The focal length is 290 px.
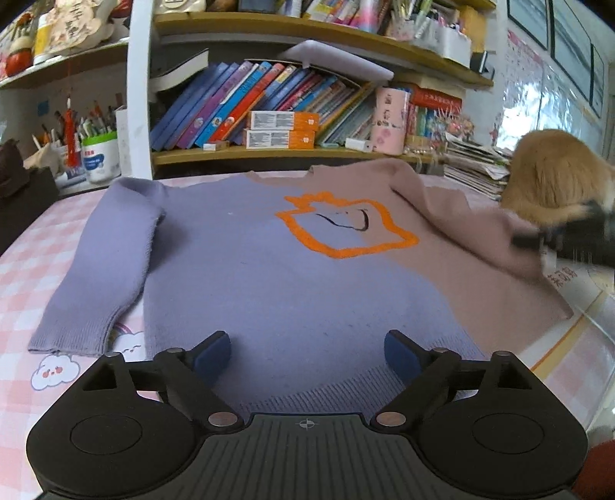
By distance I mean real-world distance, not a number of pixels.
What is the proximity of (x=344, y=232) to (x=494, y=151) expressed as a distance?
0.545m

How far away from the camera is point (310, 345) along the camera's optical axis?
0.520ft

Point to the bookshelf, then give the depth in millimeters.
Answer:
[268,153], 543 millimeters

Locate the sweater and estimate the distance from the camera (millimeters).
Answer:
[276,261], 232 millimeters

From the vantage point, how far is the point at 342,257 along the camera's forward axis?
0.819 feet

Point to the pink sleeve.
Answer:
(461, 222)

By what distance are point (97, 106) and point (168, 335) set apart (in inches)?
28.03

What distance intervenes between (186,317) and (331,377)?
0.097 metres

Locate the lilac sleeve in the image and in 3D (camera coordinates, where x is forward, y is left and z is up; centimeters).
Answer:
(100,269), at (19.3, 17.3, -0.3)

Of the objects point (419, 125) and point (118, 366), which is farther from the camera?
point (419, 125)

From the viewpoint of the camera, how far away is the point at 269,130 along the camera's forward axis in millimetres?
532

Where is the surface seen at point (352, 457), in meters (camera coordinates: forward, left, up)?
(0.047, -0.009, -0.038)

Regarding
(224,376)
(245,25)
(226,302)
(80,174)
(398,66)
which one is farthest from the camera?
(398,66)

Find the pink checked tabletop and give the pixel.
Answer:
(35, 265)

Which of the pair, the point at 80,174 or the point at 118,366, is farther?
the point at 80,174

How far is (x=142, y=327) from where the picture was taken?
0.170 m

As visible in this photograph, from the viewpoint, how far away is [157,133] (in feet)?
1.635

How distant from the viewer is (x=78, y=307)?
0.162 metres

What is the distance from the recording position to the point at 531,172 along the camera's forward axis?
456mm

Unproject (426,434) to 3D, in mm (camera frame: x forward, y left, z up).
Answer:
(51, -26, -37)

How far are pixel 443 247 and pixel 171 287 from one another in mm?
268

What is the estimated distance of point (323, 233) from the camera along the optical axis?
0.285m
